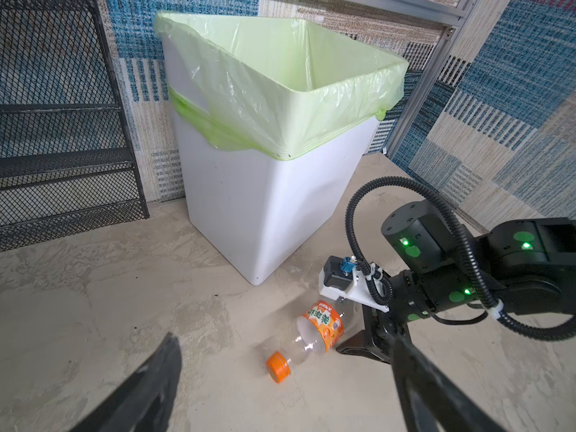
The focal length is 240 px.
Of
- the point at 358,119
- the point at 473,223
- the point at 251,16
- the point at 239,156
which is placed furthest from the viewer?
the point at 473,223

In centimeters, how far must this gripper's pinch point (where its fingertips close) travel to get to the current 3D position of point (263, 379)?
29.2

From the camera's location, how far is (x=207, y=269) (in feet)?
1.39

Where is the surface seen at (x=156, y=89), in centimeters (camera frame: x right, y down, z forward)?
(-21.6, -19.6, 39.1)

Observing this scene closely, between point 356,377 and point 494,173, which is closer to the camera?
point 356,377

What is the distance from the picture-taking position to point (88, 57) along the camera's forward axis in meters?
0.32

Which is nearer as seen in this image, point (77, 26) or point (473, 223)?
point (77, 26)

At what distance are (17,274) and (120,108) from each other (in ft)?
0.91

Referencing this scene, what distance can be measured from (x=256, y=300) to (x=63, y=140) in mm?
382

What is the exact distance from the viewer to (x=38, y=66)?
302 millimetres

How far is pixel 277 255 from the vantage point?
39.5cm

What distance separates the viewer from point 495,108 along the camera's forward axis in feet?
2.01

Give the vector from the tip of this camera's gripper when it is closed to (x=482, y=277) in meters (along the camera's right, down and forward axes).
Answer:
(0.188, 0.007, 0.138)

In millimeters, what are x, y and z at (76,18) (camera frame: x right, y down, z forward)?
(-261, -228, 288)

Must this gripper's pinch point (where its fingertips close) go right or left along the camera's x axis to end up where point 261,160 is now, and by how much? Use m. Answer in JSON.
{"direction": "left", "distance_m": 0.027}

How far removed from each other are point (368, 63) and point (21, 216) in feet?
2.02

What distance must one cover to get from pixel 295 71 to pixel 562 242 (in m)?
0.44

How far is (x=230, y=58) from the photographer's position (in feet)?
0.70

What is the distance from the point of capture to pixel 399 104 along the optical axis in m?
0.75

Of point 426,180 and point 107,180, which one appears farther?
point 426,180

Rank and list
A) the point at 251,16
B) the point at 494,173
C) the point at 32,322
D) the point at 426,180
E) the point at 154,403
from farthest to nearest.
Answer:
the point at 426,180, the point at 494,173, the point at 251,16, the point at 32,322, the point at 154,403

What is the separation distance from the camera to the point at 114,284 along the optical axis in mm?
378

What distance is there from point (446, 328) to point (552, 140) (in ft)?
1.56

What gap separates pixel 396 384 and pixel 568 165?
745 mm

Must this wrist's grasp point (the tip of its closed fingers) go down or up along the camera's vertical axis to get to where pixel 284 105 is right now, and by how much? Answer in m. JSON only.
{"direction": "up", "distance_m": 0.135}

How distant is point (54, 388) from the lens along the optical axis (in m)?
0.29

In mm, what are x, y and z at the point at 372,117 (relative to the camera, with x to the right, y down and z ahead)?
(129, -141, 366)
